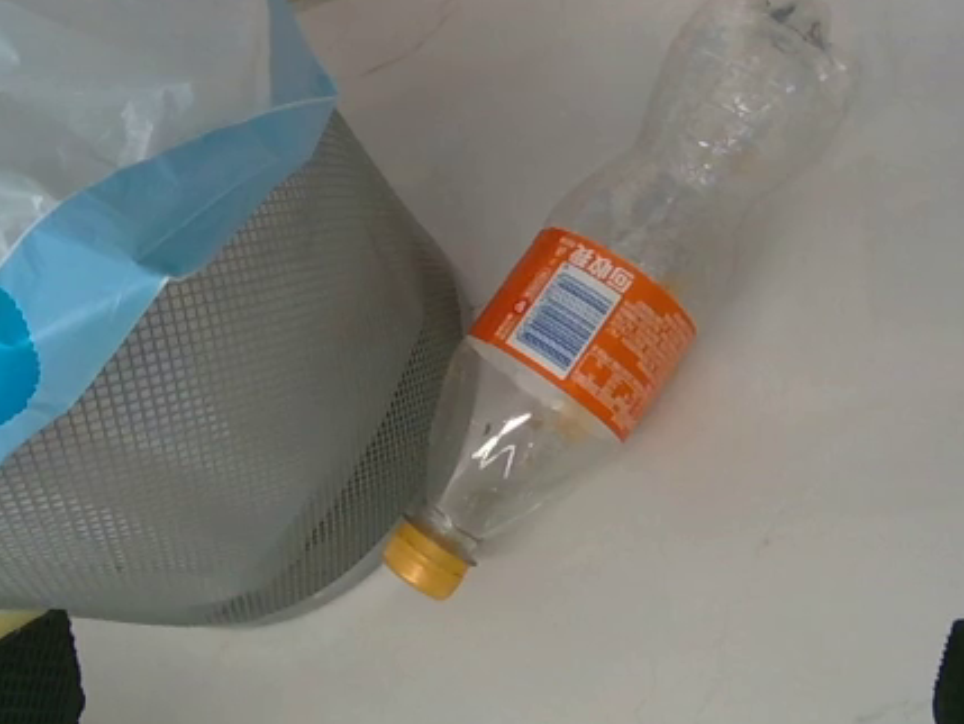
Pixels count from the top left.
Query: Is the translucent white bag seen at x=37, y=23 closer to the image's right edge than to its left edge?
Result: No
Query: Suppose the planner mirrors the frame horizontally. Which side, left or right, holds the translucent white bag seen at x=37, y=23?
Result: Right
